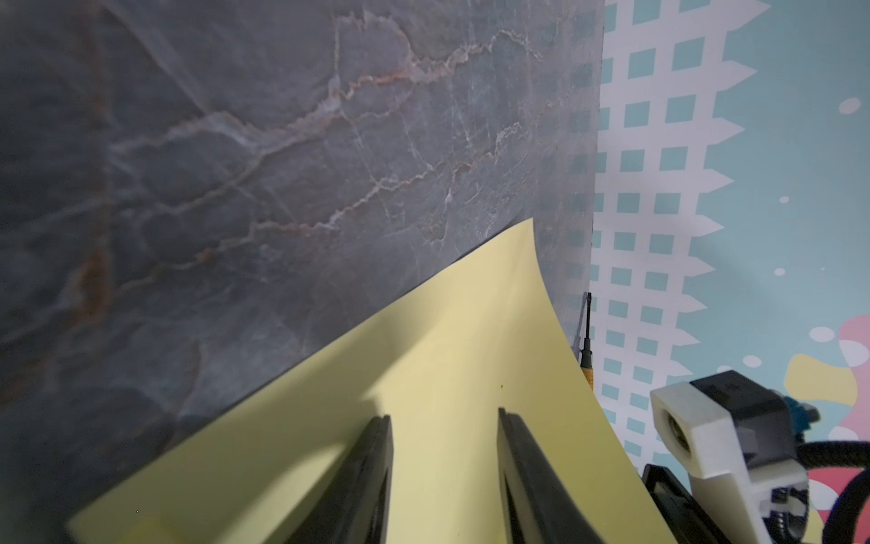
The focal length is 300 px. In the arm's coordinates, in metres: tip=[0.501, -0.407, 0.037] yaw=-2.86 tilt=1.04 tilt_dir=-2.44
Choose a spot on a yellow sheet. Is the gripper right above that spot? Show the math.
Yellow sheet: at (243, 473)
Spot straight below the gripper: (400, 419)
Gap right in the image: about -0.049 m
Gap up in the image: about 0.014 m (as if seen from straight overhead; perspective puts the point's pixel below the landing spot)
Image right, in the arm's axes = (cos(yaw), sin(yaw)) = (cos(-2.86), sin(-2.86)) = (-0.961, -0.278)
Image up, in the arm's axes = (-sin(yaw), cos(yaw)) = (0.278, -0.961)
Move = gap right * image right + gap up * image up = -0.049 * (-0.961, -0.278) + 0.014 * (0.278, -0.961) = (0.051, 0.000) m
New position = tip + move = (0.501, -0.407) + (0.051, 0.000) = (0.552, -0.407) m
Length of the move = sqrt(0.051^2 + 0.000^2) = 0.051 m
Lined up (within 0.02 m)? 0.051 >= 0.02, so no
